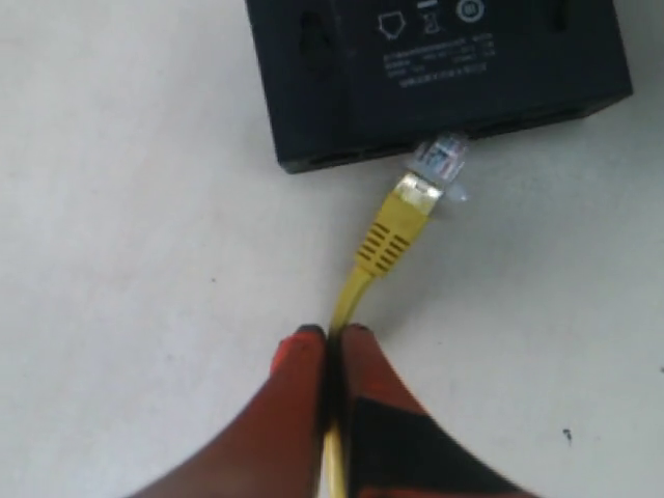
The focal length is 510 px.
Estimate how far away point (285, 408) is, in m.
0.08
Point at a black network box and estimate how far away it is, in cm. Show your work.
Pixel: (367, 78)
Edges: (264, 87), (617, 22)
Apparent size = sqrt((617 - 264)^2 + (87 - 22)^2) = 359 px
True size ≈ 7.7 cm
Distance = focal length * true size / apparent size = 510 * 7.7 / 359 = 10.9 cm
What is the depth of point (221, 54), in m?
0.14
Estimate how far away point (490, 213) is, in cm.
13.3
